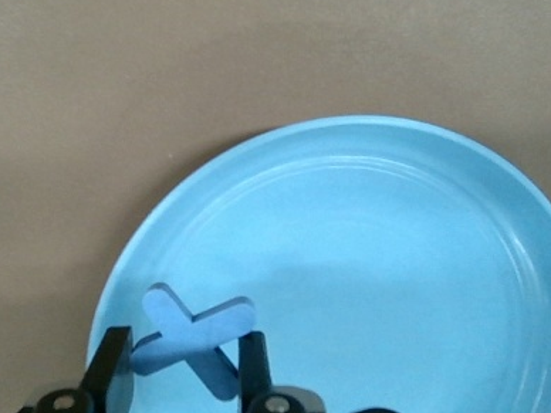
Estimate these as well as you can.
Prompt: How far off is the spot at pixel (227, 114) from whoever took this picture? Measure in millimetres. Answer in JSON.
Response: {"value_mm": 213}

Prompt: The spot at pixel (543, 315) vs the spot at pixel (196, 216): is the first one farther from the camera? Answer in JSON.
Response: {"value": true}

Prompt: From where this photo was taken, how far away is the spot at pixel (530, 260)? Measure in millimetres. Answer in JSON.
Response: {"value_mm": 233}

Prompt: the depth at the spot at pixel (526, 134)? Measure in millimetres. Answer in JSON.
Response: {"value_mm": 239}

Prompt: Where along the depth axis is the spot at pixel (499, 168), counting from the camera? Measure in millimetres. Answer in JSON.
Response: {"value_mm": 210}

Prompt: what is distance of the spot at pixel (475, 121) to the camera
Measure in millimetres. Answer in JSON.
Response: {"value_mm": 233}

